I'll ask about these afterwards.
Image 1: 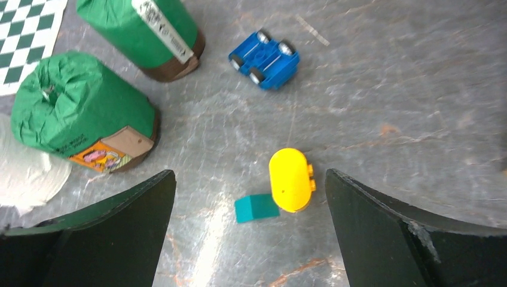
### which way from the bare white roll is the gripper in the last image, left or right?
right

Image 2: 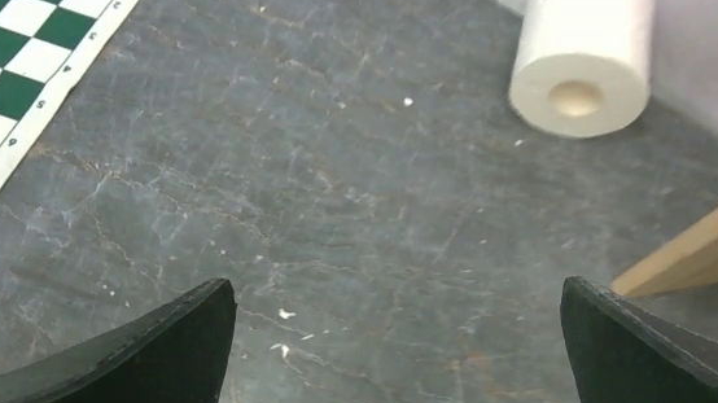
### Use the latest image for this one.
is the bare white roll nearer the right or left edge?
right

